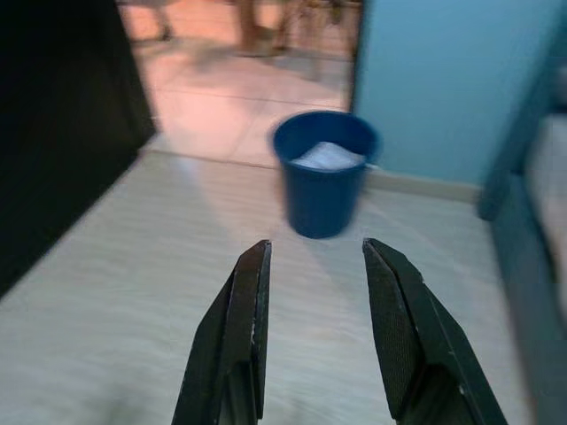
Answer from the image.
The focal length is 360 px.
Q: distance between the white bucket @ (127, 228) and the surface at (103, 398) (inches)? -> not in the image
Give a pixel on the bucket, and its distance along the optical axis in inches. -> (324, 176), 33.4 in
